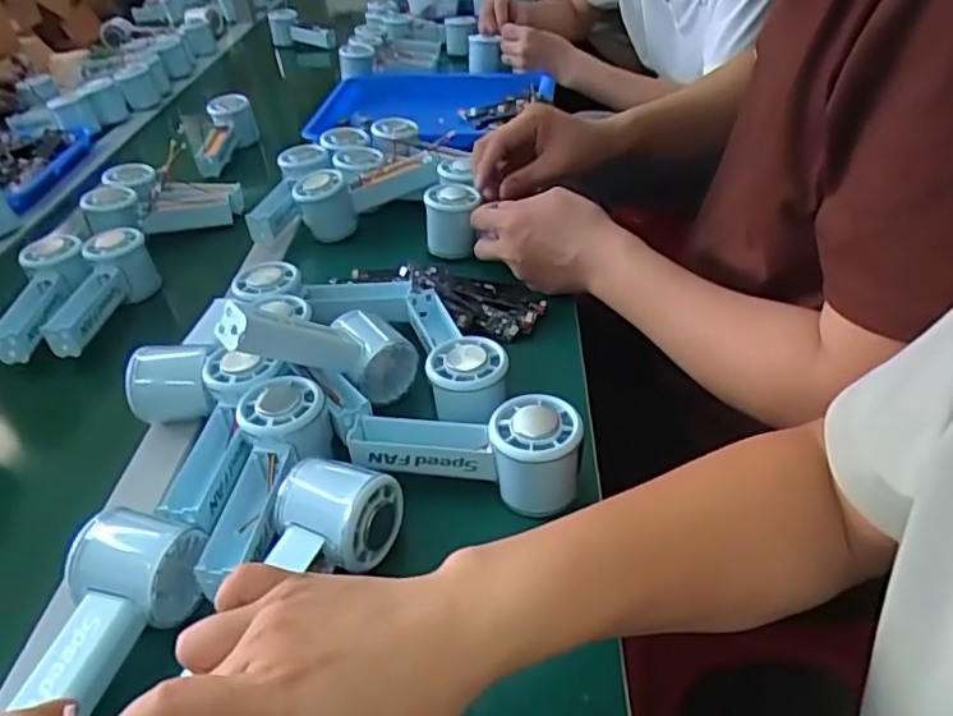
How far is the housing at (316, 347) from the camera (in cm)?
53.0
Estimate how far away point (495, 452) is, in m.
0.45
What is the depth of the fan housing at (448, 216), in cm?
72.9
